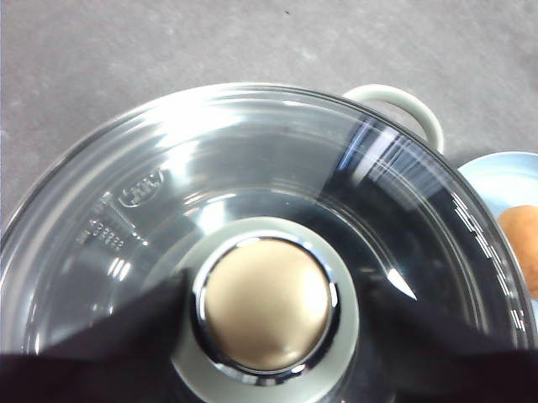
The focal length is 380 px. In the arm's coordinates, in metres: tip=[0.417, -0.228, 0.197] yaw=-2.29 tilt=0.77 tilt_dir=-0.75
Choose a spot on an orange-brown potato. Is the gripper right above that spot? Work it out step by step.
Orange-brown potato: at (518, 222)
Spot straight below the gripper: (274, 278)
Gap right in the picture ≈ 0.187 m
Gap up in the picture ≈ 0.072 m
Picture right, in the arm's axes = (cos(yaw), sin(yaw)) = (cos(-2.29), sin(-2.29)) = (-0.659, -0.752)
Picture up, in the arm's axes = (-sin(yaw), cos(yaw)) = (0.752, -0.659)
Move = gap right × picture right + gap up × picture up = 0.187 × (-0.659, -0.752) + 0.072 × (0.752, -0.659) = (-0.069, -0.188) m
Target = tip + move = (0.417, -0.228) + (-0.069, -0.188) = (0.348, -0.416) m
Distance to move = √((-0.069)² + (-0.188)²) = 0.200 m
Lined up (within 0.02 m)? 0.200 ≥ 0.02, so no
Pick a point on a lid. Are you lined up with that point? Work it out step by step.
Lid: at (210, 172)
Spot straight below the gripper: (274, 278)
Gap right in the picture ≈ -0.035 m
Gap up in the picture ≈ 0.078 m
Picture right, in the arm's axes = (cos(yaw), sin(yaw)) = (cos(-2.29), sin(-2.29)) = (-0.659, -0.752)
Picture up, in the arm's axes = (-sin(yaw), cos(yaw)) = (0.752, -0.659)
Move = gap right × picture right + gap up × picture up = -0.035 × (-0.659, -0.752) + 0.078 × (0.752, -0.659) = (0.082, -0.025) m
Target = tip + move = (0.417, -0.228) + (0.082, -0.025) = (0.499, -0.253) m
Distance to move = √(0.082² + (-0.025)²) = 0.086 m
Lined up (within 0.02 m)? 0.086 ≥ 0.02, so no
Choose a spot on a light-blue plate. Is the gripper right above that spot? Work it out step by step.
Light-blue plate: at (503, 178)
Spot straight below the gripper: (274, 278)
Gap right in the picture ≈ 0.211 m
Gap up in the picture ≈ 0.129 m
Picture right, in the arm's axes = (cos(yaw), sin(yaw)) = (cos(-2.29), sin(-2.29)) = (-0.659, -0.752)
Picture up, in the arm's axes = (-sin(yaw), cos(yaw)) = (0.752, -0.659)
Move = gap right × picture right + gap up × picture up = 0.211 × (-0.659, -0.752) + 0.129 × (0.752, -0.659) = (-0.042, -0.244) m
Target = tip + move = (0.417, -0.228) + (-0.042, -0.244) = (0.375, -0.472) m
Distance to move = √((-0.042)² + (-0.244)²) = 0.248 m
Lined up (within 0.02 m)? 0.248 ≥ 0.02, so no
